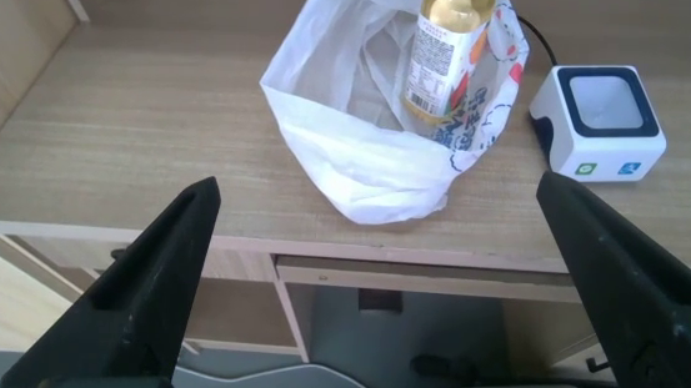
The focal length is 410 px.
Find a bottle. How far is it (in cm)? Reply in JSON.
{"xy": [459, 4], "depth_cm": 36.5}
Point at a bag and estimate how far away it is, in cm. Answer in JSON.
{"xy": [384, 161], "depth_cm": 36.3}
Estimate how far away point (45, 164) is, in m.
0.44
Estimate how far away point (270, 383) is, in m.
0.97
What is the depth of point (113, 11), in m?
0.59
